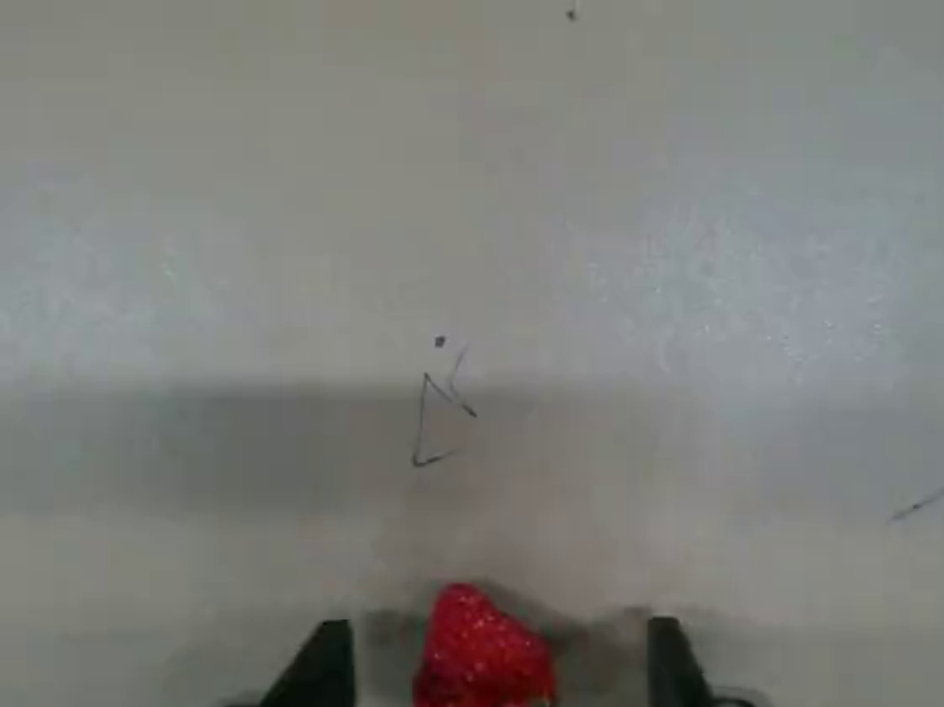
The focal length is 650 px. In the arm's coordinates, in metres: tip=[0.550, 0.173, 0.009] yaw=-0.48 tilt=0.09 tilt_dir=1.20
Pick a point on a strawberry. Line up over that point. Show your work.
Strawberry: pixel (483, 691)
Going straight down, the gripper lands at: (504, 635)
Gap right in the image ~ -0.003 m
Gap up in the image ~ -0.005 m
Image right, in the arm's axes = (cos(yaw), sin(yaw)) = (cos(-0.48), sin(-0.48)) = (0.887, -0.462)
Image up, in the arm's axes = (-sin(yaw), cos(yaw)) = (0.462, 0.887)
Move = gap right * image right + gap up * image up = -0.003 * (0.887, -0.462) + (-0.005) * (0.462, 0.887) = (-0.005, -0.003) m
New position = tip + move = (0.550, 0.173) + (-0.005, -0.003) = (0.545, 0.170) m
Length of the move = sqrt((-0.005)**2 + (-0.003)**2) = 0.006 m
Already lined up (within 0.02 m)? 0.006 < 0.02, so yes
